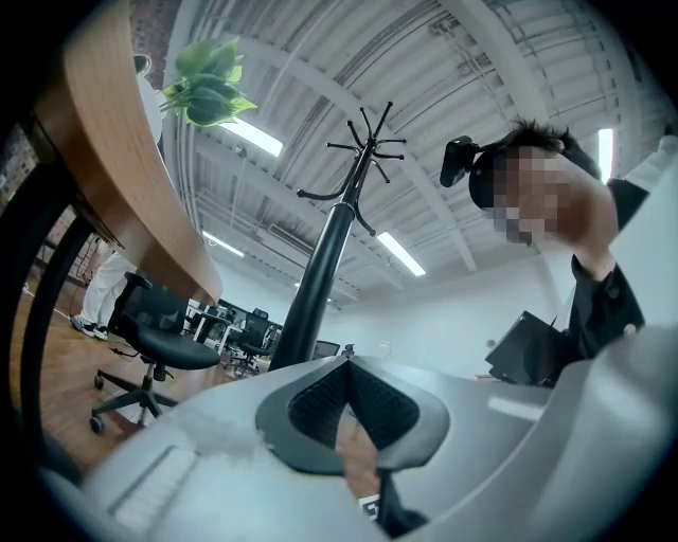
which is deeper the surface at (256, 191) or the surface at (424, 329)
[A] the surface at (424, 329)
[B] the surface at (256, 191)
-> A
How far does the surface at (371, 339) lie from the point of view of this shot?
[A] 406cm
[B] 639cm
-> A
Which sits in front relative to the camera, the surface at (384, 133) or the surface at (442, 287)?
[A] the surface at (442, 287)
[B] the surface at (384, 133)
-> B
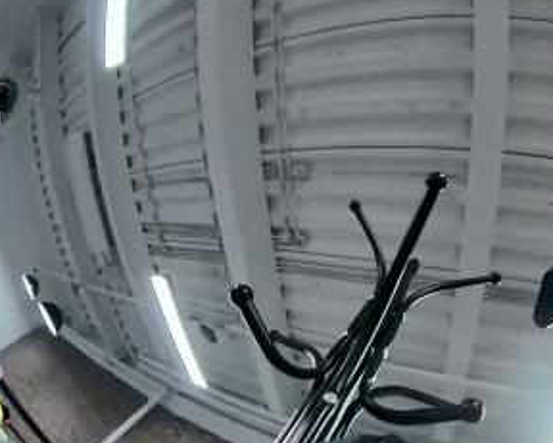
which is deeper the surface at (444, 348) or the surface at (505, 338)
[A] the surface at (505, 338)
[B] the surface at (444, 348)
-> B
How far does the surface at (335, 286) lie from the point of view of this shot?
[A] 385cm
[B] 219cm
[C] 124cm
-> B
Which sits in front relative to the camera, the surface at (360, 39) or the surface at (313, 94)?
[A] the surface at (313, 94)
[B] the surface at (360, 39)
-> B
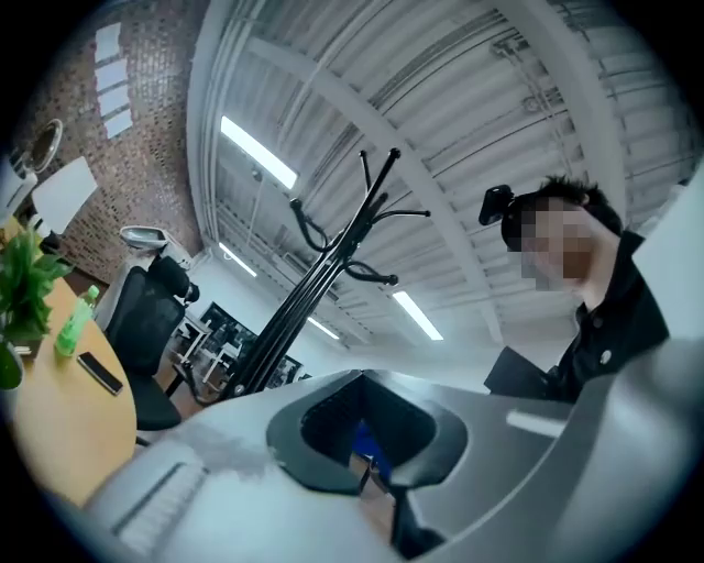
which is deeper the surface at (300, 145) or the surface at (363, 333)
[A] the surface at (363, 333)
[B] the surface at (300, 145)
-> A
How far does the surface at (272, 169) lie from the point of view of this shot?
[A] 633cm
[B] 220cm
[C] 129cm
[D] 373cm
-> C
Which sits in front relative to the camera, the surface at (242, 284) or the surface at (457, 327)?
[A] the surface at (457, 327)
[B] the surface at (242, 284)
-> A
